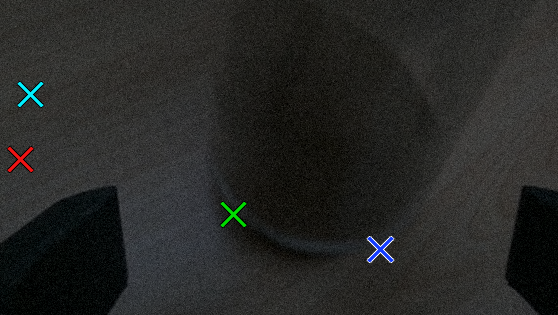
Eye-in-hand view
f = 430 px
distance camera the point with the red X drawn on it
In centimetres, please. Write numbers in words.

sixteen centimetres

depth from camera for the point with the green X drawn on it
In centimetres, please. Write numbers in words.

fifteen centimetres

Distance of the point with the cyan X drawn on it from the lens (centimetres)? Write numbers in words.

seventeen centimetres

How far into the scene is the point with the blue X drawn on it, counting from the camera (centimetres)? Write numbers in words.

fifteen centimetres

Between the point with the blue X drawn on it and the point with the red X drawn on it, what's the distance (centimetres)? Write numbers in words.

fourteen centimetres

